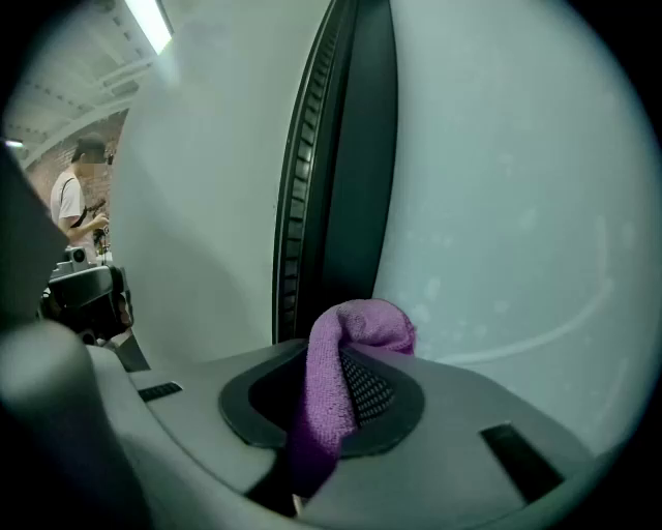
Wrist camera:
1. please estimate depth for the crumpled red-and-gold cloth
not in view
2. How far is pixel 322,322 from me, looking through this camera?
10.5 cm
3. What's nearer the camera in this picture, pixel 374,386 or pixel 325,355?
pixel 374,386
